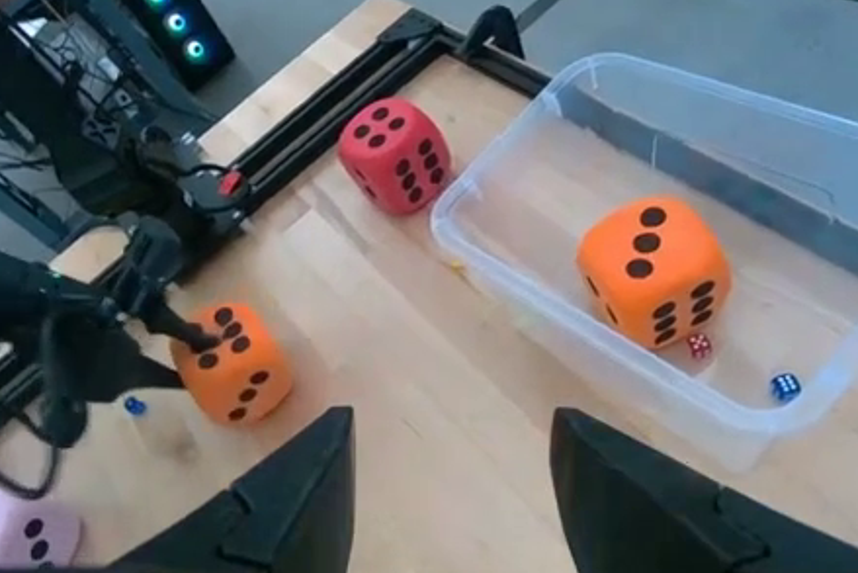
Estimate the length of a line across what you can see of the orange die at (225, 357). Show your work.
Actual size ≈ 10.5 cm
Edge pixels: (195, 314), (264, 413)
Size in the image = √((264 − 195)² + (413 − 314)²) = 121 px
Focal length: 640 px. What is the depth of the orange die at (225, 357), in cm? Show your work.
Depth = focal length × actual size / size in the image = 640 × 10.5 / 121 = 55.5 cm
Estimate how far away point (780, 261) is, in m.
0.48
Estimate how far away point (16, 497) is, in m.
0.55
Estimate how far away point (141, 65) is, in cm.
208.0
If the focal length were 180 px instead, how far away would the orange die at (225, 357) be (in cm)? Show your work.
Depth = focal length × actual size / size in the image = 180 × 10.5 / 121 = 15.6 cm
